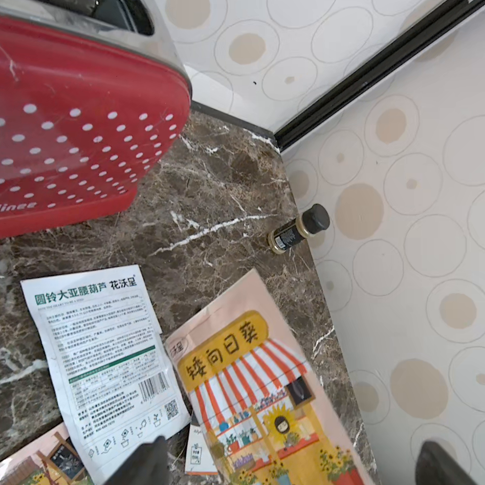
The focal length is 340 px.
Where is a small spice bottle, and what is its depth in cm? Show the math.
Pixel: (310, 223)
Endpoints: (270, 247), (327, 212)
Apparent size = √((327 - 270)² + (247 - 212)²) = 67 px
Actual size ≈ 11.0 cm
Depth = focal length · actual size / apparent size = 340 · 11.0 / 67 = 55.8 cm
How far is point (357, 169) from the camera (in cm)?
68.4
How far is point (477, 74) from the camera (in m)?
0.553
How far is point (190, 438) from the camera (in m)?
0.361
